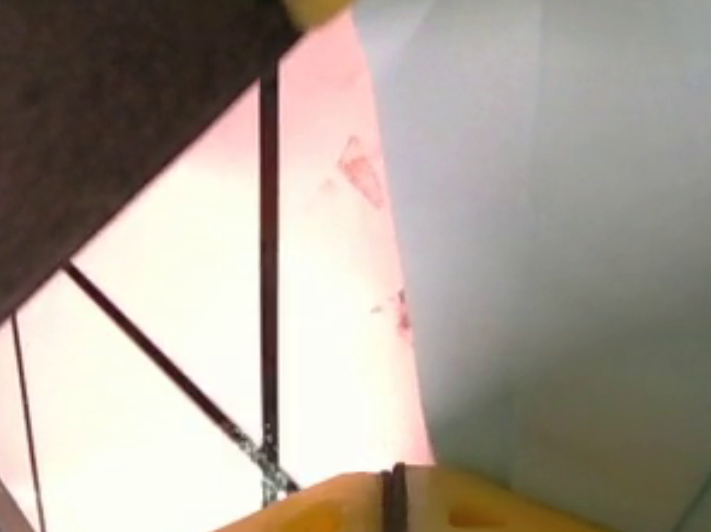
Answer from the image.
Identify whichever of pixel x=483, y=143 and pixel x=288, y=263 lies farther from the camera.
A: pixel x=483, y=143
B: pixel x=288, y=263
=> B
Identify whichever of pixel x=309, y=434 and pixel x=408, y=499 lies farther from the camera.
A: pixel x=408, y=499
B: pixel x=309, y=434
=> B
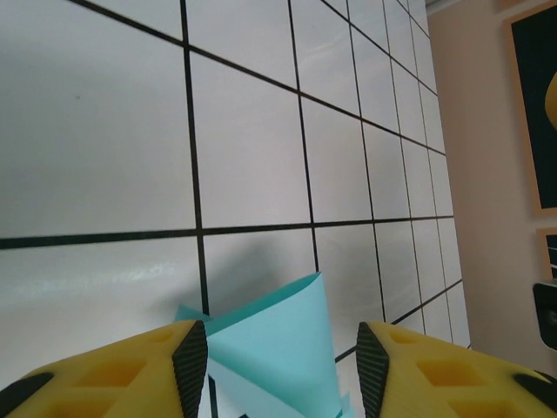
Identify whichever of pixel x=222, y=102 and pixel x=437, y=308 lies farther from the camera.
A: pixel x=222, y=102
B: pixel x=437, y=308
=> B
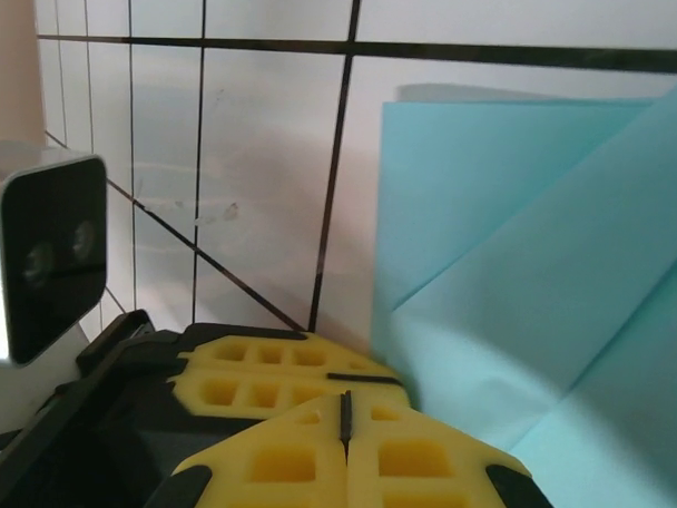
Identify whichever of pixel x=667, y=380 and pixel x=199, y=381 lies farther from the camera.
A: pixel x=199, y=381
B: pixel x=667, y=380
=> A
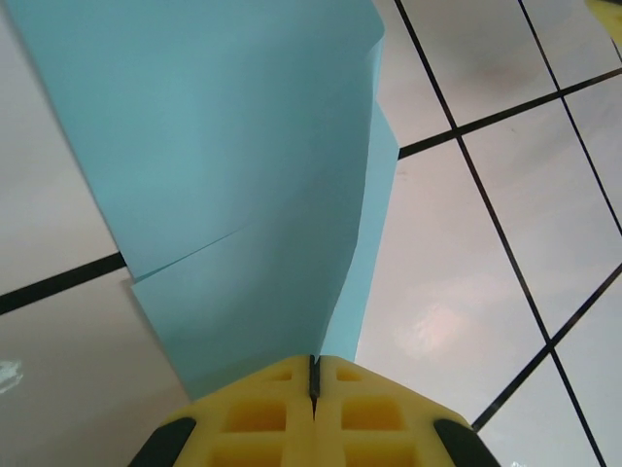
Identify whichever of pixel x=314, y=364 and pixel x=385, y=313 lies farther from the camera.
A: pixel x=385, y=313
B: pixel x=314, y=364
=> A
